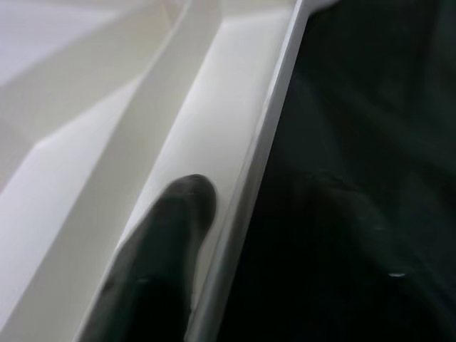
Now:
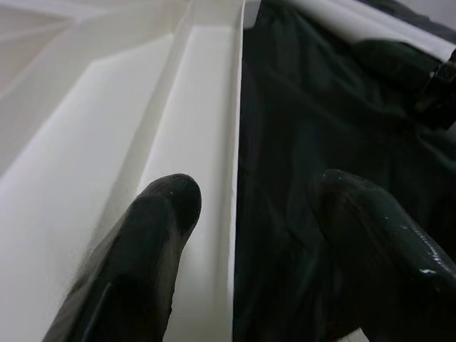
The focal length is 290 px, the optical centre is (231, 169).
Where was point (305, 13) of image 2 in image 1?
out of view
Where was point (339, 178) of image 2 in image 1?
on the gripper
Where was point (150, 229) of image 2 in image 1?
on the gripper
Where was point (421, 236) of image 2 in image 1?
on the gripper
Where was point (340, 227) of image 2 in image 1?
on the gripper
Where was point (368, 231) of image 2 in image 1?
on the gripper
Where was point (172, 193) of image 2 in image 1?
on the gripper
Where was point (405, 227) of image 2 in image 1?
on the gripper
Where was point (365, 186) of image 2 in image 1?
on the gripper
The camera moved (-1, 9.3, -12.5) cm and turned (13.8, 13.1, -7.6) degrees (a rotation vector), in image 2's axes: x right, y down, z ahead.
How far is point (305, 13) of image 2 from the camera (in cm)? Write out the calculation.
In image 1: out of view, so can't triangulate
Depth ≈ 35.6 cm
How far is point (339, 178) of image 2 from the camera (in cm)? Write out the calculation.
In image 1: it moves with the camera, so can't triangulate
Depth ≈ 8.7 cm
